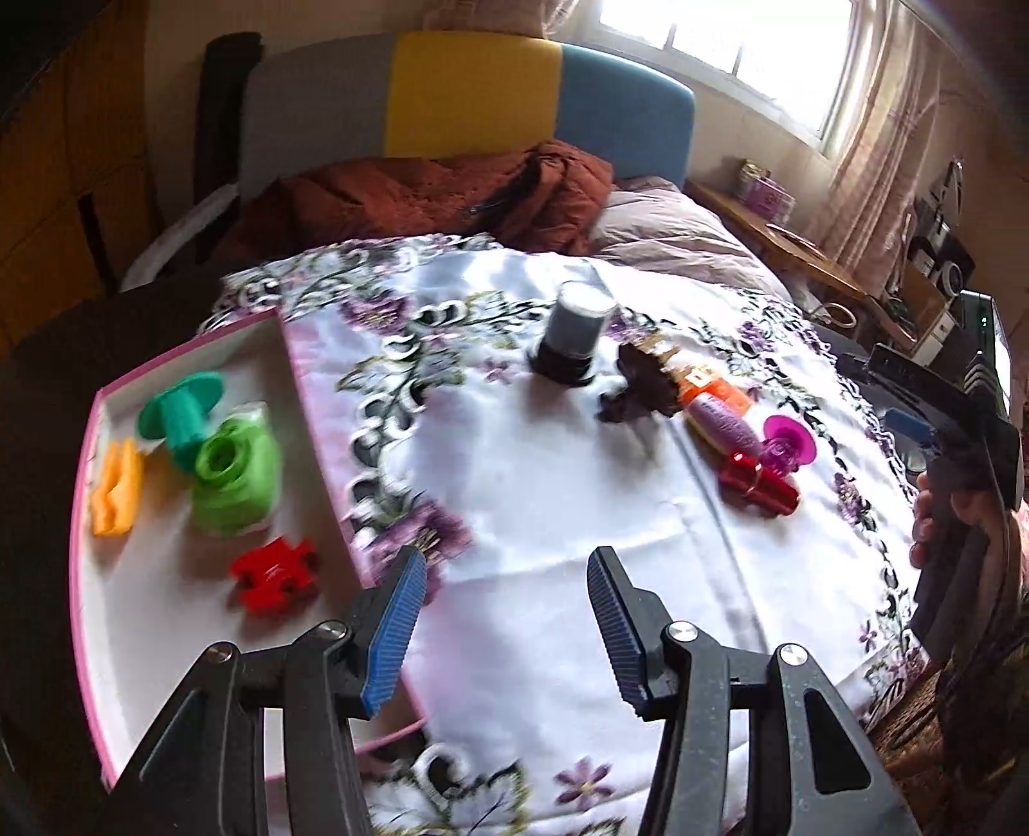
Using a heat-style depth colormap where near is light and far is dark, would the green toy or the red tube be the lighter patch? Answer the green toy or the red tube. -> the green toy
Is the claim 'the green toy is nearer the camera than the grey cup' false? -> no
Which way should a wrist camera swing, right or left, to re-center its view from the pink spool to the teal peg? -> left
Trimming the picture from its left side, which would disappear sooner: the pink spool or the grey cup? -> the grey cup
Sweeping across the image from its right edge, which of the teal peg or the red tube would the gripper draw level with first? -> the red tube
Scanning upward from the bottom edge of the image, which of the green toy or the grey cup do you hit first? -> the green toy
